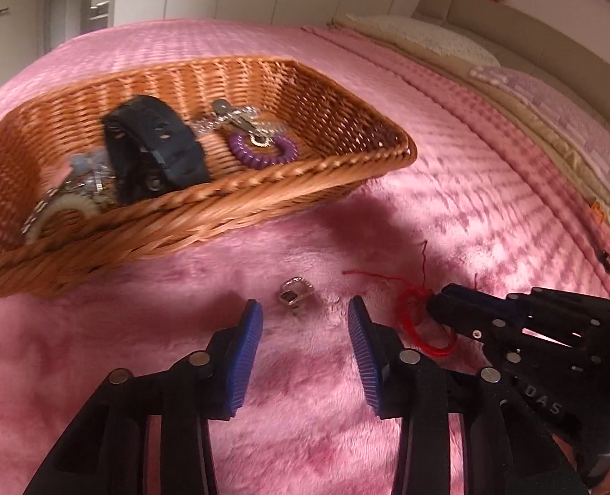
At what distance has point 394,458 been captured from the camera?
97 millimetres

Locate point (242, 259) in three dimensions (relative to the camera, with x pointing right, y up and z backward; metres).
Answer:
(-0.035, -0.007, -0.152)

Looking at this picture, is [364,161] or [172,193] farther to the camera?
[364,161]

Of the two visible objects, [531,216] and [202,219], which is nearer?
[202,219]

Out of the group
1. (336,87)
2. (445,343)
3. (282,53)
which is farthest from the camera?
(282,53)

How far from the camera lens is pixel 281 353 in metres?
0.12

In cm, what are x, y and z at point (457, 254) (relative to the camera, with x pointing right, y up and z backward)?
(12.4, -0.7, -20.2)

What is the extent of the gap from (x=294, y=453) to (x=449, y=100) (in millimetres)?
771

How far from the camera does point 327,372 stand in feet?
0.40

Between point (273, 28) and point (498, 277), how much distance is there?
1111mm

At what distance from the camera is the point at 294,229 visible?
177 millimetres

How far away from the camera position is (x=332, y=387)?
11.7 cm

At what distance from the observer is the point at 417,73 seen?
2.242 feet

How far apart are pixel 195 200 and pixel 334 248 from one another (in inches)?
3.96

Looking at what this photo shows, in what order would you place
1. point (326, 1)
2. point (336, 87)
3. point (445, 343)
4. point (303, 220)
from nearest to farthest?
point (445, 343)
point (303, 220)
point (336, 87)
point (326, 1)

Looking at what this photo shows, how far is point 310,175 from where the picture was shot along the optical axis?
120mm

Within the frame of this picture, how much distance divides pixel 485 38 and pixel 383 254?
5.248ft

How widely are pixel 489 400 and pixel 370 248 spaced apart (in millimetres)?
134

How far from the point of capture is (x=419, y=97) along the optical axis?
54.0 centimetres

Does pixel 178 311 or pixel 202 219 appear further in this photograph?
pixel 178 311

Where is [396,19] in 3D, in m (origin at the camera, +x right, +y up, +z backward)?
(0.434, 1.079, -0.924)

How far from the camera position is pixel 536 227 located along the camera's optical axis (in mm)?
296

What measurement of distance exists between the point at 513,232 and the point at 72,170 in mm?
411
